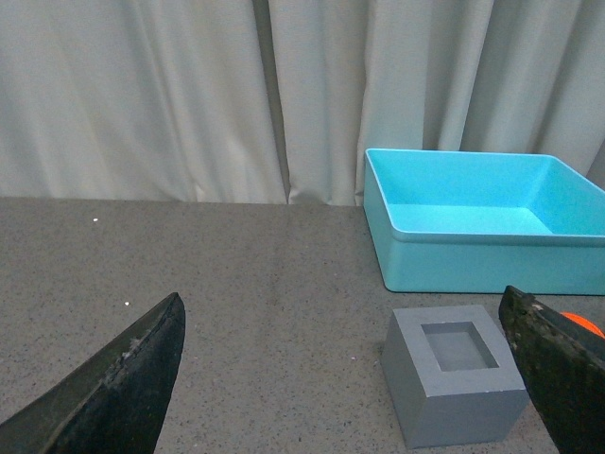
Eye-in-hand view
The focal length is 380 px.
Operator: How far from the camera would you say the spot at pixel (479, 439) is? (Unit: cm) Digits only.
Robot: 32.8
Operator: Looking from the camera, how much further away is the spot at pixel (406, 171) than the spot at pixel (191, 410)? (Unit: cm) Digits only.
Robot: 29.2
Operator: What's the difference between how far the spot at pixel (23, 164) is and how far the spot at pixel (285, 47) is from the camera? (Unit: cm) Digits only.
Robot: 12.5
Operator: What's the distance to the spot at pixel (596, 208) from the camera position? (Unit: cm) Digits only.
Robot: 53.5
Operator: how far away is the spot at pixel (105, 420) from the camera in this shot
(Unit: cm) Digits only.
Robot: 6.5
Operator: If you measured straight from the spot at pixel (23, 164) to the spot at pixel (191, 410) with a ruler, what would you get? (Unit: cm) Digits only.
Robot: 54.2
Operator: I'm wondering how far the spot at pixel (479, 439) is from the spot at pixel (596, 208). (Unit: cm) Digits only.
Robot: 40.0
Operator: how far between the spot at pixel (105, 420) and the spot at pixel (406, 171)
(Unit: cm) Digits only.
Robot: 62.8
